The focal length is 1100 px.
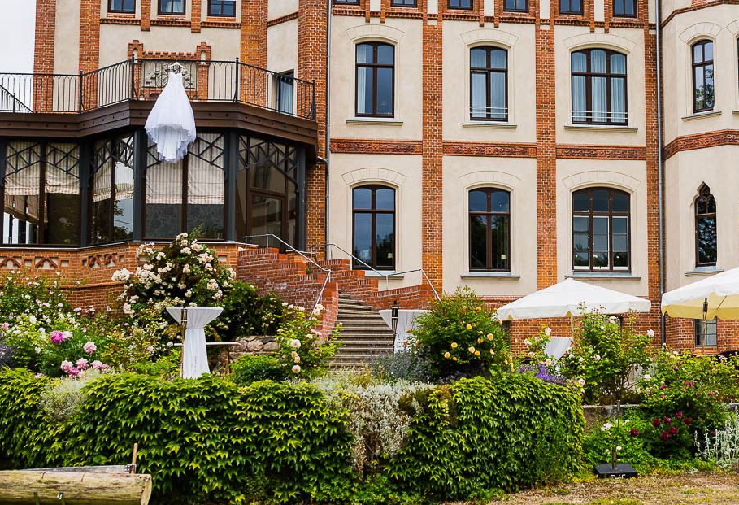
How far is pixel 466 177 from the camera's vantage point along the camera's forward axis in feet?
78.3

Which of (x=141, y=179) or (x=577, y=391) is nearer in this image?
(x=577, y=391)

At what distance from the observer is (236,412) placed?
35.1ft

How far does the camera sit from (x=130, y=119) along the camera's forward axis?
21445 millimetres

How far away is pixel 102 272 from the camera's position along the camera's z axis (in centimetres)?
2154

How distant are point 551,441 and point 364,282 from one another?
9772 millimetres

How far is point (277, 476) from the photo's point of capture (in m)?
10.8

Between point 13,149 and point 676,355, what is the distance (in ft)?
48.0

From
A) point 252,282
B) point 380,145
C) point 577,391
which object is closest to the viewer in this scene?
point 577,391

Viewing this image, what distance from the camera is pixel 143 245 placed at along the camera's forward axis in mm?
20816

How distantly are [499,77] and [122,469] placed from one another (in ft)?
60.3

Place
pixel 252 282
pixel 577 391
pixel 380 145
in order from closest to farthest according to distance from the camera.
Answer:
pixel 577 391 < pixel 252 282 < pixel 380 145

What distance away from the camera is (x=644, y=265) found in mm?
23581

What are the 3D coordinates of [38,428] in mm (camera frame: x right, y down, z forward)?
(-3348, 1778, 11858)

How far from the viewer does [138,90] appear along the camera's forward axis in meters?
23.0

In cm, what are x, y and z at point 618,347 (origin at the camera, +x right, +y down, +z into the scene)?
(326, 125, 1425)

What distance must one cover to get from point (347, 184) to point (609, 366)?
1066cm

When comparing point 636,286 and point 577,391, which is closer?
point 577,391

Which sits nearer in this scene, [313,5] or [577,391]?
[577,391]

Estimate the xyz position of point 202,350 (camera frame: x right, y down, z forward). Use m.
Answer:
(-1.92, 1.12, 13.23)

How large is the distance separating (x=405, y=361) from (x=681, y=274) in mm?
11470

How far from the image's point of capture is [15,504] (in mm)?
6501

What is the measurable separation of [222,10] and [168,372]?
13.5 m
